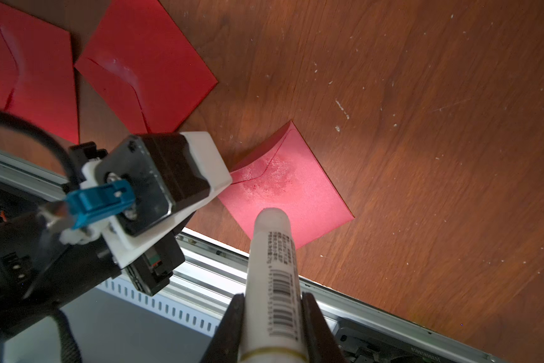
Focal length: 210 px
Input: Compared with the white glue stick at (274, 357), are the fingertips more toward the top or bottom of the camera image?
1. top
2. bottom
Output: 1
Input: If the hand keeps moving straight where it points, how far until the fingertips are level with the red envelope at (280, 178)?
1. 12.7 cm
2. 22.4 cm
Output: 1
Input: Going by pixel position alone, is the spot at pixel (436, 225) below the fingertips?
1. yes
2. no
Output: 2
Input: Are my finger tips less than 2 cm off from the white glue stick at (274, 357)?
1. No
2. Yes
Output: 1
